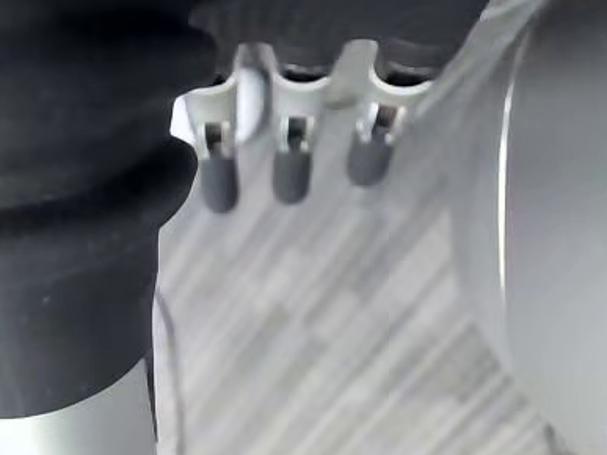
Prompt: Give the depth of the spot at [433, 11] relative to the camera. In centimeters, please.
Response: 8.9

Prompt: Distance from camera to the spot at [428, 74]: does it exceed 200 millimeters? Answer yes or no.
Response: no

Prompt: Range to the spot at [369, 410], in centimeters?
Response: 62.9

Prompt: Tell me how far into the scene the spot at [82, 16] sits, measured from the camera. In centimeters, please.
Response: 4.2

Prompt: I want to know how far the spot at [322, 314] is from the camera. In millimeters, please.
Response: 669

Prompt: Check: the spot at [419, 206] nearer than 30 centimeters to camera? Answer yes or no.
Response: no

